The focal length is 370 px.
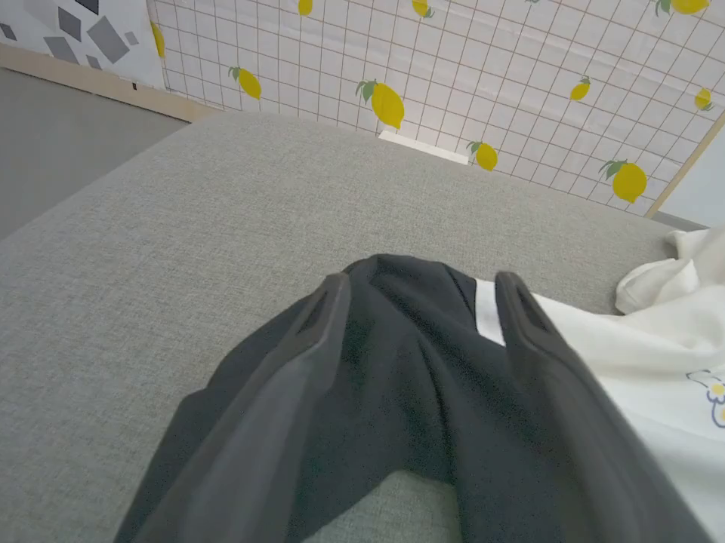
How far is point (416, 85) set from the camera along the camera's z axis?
0.80 m

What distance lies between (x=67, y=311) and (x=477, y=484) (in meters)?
0.22

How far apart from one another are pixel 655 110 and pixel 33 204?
128.1cm

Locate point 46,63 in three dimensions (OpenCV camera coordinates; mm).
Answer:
(-868, -572, 1059)

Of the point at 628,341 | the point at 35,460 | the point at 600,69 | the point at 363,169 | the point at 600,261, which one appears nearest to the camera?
the point at 35,460

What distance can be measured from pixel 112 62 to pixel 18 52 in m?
0.32

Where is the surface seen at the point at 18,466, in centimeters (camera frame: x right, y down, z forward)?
(-13.3, 7.6, 15.4)

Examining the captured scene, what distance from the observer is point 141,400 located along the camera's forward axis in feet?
0.58

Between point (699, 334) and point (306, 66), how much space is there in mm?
892

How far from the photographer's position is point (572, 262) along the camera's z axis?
273 millimetres

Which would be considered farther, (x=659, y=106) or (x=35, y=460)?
(x=659, y=106)

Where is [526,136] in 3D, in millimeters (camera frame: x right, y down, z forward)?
(370, -308, 797)

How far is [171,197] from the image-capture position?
28.4 cm

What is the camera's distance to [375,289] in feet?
0.70

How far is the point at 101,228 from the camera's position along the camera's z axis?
0.26 meters

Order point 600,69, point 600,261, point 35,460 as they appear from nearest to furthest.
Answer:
point 35,460 → point 600,261 → point 600,69

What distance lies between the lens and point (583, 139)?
759 mm

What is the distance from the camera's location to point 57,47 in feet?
3.30

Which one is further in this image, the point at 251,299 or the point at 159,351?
the point at 251,299

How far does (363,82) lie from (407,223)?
0.68 meters

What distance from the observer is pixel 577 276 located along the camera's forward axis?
0.854 ft

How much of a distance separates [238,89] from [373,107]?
34.7cm
